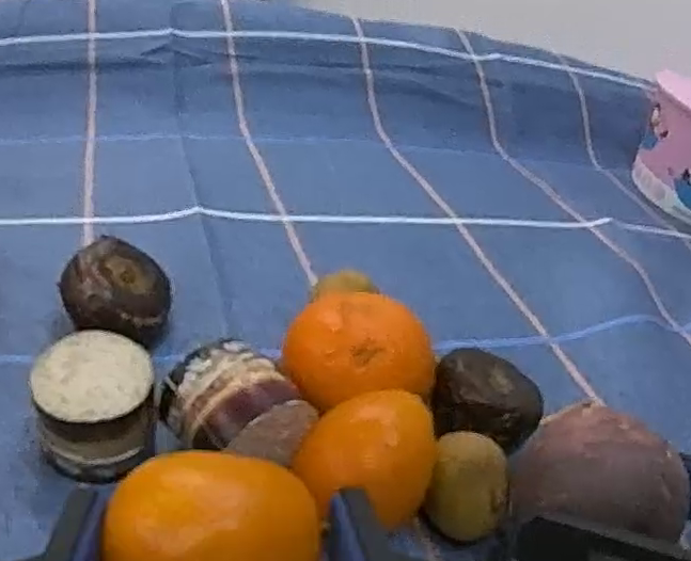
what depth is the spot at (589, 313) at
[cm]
27.9 cm

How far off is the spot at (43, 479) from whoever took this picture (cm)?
15.3 cm

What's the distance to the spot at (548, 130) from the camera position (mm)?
462 mm

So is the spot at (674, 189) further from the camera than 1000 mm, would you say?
no

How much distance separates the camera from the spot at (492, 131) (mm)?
446 mm

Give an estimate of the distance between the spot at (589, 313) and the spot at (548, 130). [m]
0.225 m

